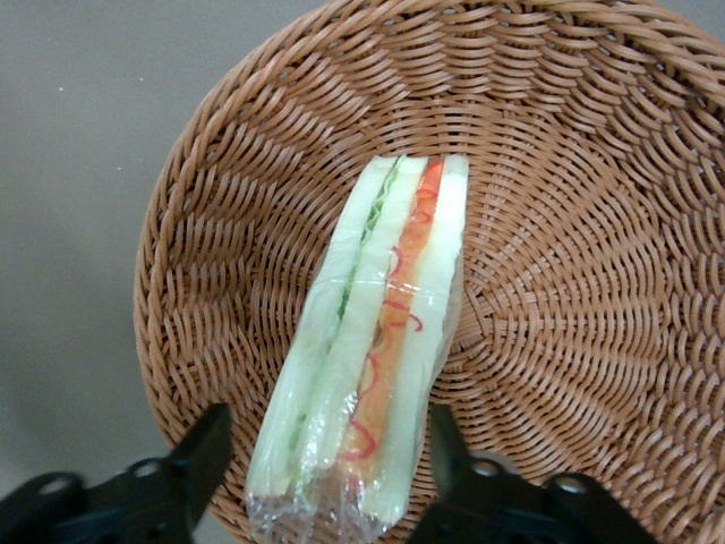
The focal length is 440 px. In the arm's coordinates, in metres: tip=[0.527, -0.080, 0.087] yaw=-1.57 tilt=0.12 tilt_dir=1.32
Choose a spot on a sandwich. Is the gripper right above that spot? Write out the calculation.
Sandwich: at (374, 329)
Spot straight below the gripper: (332, 418)
Gap right in the image ≈ 0.016 m
Gap up in the image ≈ 0.036 m
Image right, in the arm's axes = (cos(yaw), sin(yaw)) = (cos(-1.57), sin(-1.57)) = (0.001, -1.000)
Image up, in the arm's axes = (-sin(yaw), cos(yaw)) = (1.000, 0.001)
Move = gap right × image right + gap up × image up = 0.016 × (0.001, -1.000) + 0.036 × (1.000, 0.001) = (0.036, -0.016) m
Goal = tip + move = (0.527, -0.080) + (0.036, -0.016) = (0.563, -0.096) m
Length of the move = √(0.036² + (-0.016)²) = 0.039 m
Lined up (within 0.02 m)? 0.039 ≥ 0.02, so no
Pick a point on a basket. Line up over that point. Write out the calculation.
Basket: at (565, 227)
Spot straight below the gripper: (332, 418)
Gap right in the image ≈ 0.103 m
Gap up in the image ≈ 0.069 m
Image right, in the arm's axes = (cos(yaw), sin(yaw)) = (cos(-1.57), sin(-1.57)) = (0.001, -1.000)
Image up, in the arm's axes = (-sin(yaw), cos(yaw)) = (1.000, 0.001)
Move = gap right × image right + gap up × image up = 0.103 × (0.001, -1.000) + 0.069 × (1.000, 0.001) = (0.069, -0.103) m
Goal = tip + move = (0.527, -0.080) + (0.069, -0.103) = (0.596, -0.183) m
Length of the move = √(0.069² + (-0.103)²) = 0.124 m
Already lined up (within 0.02 m)? 0.124 ≥ 0.02, so no
